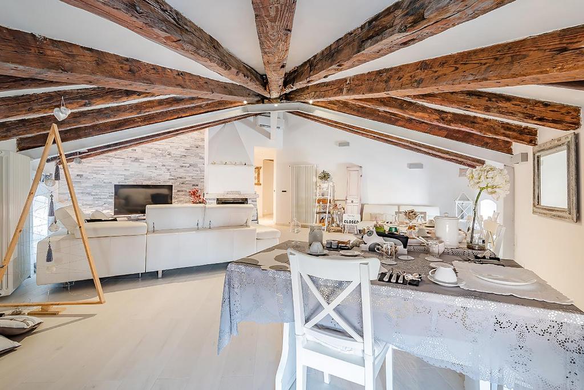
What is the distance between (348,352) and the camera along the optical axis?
1410mm

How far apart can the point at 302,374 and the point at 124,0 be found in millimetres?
2085

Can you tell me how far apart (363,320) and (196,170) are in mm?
7611

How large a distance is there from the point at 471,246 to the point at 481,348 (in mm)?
1055

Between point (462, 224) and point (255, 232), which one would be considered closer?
point (255, 232)

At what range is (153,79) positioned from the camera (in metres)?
2.48

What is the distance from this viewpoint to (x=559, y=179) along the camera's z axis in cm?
276

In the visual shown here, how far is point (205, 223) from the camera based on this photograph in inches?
172

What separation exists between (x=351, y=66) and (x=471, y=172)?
4.00ft

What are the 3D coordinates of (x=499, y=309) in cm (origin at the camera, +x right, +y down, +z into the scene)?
(89, 49, 122)

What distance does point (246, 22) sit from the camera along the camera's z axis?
1.99 m

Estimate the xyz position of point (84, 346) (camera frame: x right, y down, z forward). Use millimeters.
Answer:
(-1655, 1211, 2271)

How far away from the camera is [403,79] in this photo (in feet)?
8.18

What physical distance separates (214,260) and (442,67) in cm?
370

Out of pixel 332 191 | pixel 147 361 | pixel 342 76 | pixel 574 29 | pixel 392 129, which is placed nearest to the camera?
pixel 574 29

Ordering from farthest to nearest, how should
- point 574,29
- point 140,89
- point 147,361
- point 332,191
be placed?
1. point 332,191
2. point 140,89
3. point 147,361
4. point 574,29

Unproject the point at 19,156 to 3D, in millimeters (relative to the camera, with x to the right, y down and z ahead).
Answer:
(-3228, -453, 3373)

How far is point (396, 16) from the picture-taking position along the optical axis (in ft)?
5.38

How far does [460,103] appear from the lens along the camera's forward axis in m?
2.75

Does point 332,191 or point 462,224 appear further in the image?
point 332,191

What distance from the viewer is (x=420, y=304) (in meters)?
1.35

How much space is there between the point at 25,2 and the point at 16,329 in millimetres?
2507

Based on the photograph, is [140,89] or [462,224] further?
[462,224]
